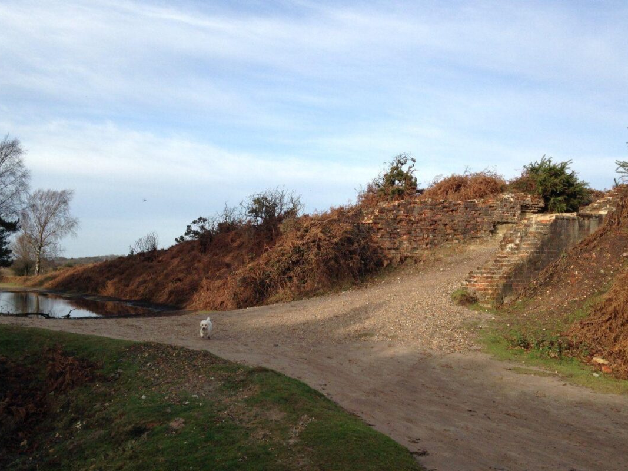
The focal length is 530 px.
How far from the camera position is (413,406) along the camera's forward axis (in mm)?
7317

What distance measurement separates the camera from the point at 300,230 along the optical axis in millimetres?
19214

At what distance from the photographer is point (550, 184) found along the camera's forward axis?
18677mm

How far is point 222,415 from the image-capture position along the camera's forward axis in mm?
5848

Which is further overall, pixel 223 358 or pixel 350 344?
pixel 350 344

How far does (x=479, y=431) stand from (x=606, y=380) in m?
3.58

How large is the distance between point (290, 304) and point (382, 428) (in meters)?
10.3

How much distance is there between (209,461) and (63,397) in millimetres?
3072

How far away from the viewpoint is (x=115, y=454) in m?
5.39

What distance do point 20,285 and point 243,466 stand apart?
39191 millimetres

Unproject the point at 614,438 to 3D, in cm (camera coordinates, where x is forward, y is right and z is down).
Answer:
(643, 362, 246)

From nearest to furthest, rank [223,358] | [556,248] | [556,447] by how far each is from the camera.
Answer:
[556,447] < [223,358] < [556,248]

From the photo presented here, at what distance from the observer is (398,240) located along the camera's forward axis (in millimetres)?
19052

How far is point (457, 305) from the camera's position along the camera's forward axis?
516 inches

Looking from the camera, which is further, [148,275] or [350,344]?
[148,275]

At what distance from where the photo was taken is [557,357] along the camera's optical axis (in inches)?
383

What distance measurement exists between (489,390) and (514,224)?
11892mm

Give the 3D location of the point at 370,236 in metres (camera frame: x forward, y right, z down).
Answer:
(18.98, 2.02, 0.05)

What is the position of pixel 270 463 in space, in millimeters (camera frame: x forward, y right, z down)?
(4738, -391, 2045)

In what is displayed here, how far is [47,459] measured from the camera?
227 inches

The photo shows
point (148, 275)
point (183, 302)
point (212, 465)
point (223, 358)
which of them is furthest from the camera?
point (148, 275)

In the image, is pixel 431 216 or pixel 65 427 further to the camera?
pixel 431 216

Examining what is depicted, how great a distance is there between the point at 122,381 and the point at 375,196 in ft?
59.8
